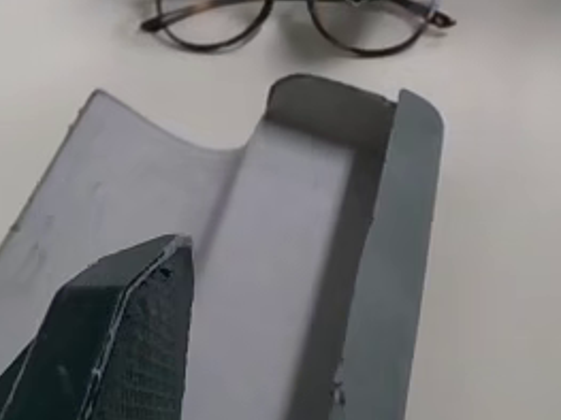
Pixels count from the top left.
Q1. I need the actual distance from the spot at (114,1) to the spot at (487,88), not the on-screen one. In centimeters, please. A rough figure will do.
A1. 18

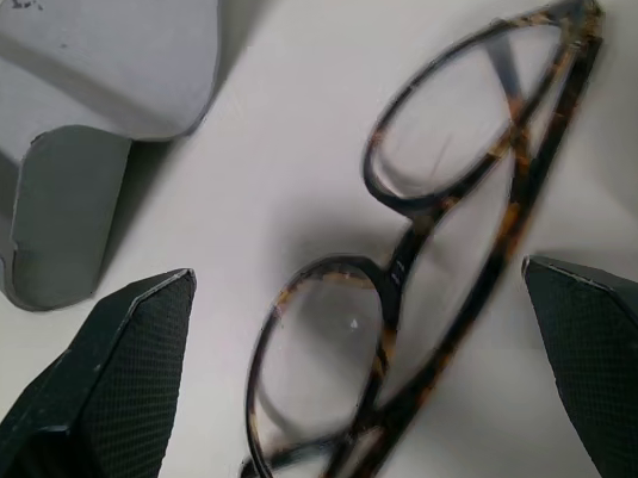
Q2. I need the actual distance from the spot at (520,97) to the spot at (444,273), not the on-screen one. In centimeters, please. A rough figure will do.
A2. 5

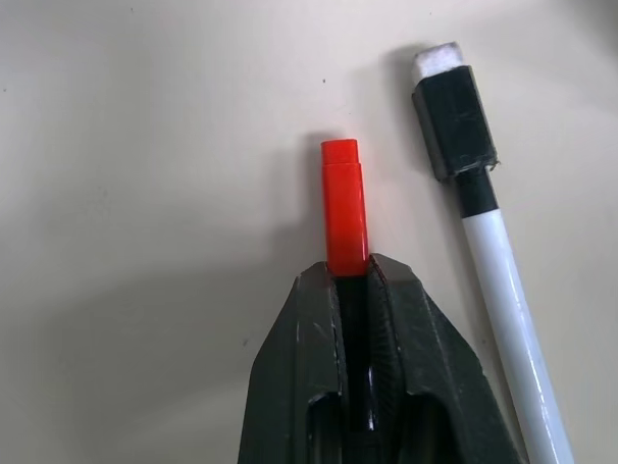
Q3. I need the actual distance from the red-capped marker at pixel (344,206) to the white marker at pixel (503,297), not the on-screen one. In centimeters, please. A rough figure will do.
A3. 4

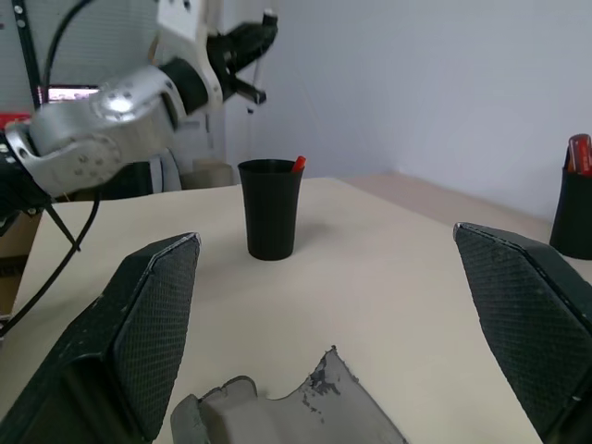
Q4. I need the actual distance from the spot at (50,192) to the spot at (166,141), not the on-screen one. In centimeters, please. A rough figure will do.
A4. 10

